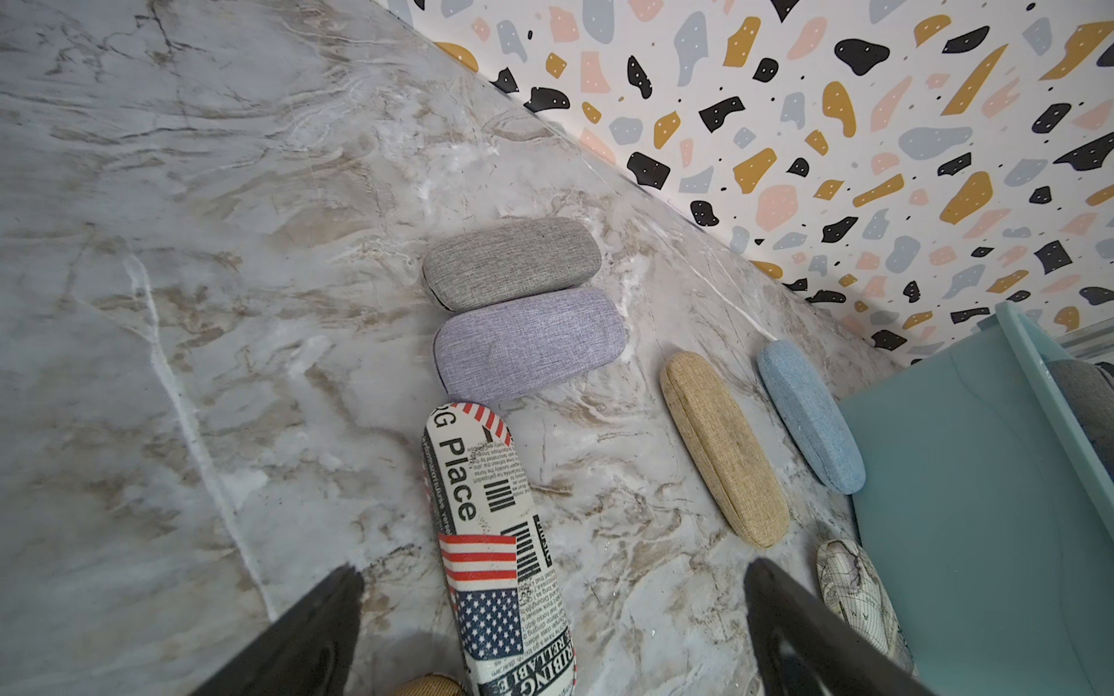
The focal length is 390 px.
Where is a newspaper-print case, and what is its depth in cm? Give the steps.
Position in the image: (501, 573)
Edge pixels: (443, 565), (545, 541)
Apparent size = sqrt((545 - 443)^2 + (565 - 541)^2) = 105 px
Actual size: about 5.9 cm
Distance from the camera = focal length * actual size / apparent size = 390 * 5.9 / 105 = 21.9 cm
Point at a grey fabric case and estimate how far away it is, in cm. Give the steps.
Position in the image: (516, 259)
Edge pixels: (502, 225), (519, 297)
Apparent size = sqrt((519 - 502)^2 + (297 - 225)^2) = 74 px
Actual size: about 5.7 cm
Distance from the camera = focal length * actual size / apparent size = 390 * 5.7 / 74 = 30.0 cm
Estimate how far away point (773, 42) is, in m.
0.391
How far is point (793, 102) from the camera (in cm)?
42.6
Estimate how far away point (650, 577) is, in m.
0.274
